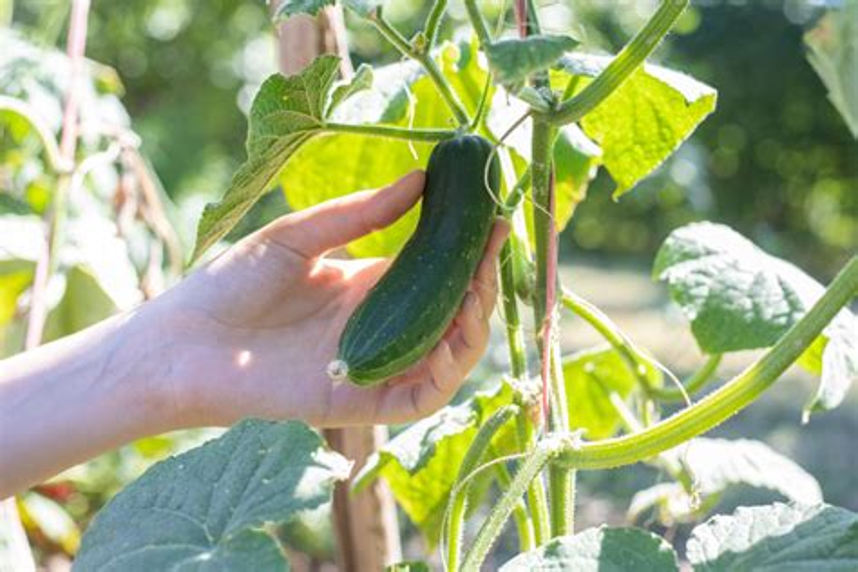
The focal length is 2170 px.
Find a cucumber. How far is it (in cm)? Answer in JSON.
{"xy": [426, 268], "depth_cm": 84.4}
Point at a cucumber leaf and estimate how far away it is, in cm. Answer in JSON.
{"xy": [382, 152], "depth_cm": 102.7}
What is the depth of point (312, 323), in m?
0.952
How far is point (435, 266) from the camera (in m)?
0.844
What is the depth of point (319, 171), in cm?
103.4
